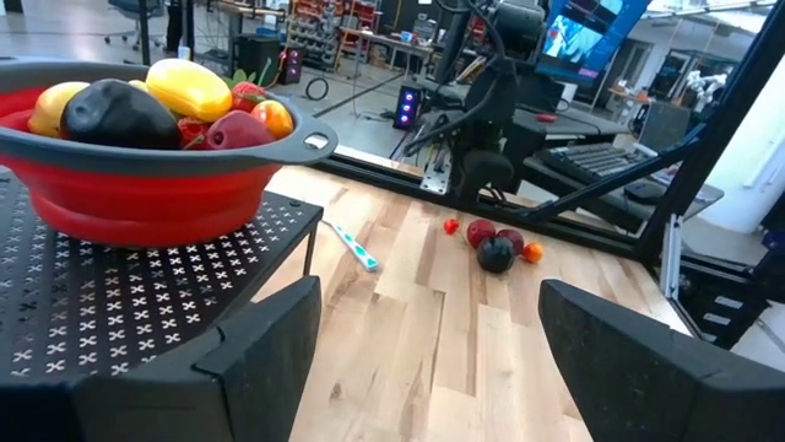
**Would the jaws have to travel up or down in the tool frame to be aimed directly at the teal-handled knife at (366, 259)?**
down

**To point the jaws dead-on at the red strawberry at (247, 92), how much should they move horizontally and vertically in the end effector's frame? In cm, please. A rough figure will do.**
12cm left and 5cm up

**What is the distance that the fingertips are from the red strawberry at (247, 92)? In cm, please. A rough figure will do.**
about 24cm

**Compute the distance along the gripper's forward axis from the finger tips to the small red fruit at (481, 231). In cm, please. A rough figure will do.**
about 39cm

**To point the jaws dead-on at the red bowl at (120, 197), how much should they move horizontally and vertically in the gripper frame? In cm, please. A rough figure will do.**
15cm left and 0cm up

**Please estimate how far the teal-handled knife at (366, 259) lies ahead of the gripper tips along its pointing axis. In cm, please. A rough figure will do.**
about 30cm

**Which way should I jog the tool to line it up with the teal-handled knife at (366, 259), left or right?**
left

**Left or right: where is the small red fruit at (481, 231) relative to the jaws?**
right

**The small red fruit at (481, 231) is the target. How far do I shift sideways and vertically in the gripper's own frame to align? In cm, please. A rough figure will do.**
10cm right and 13cm down

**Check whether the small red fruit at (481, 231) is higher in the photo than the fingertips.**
yes

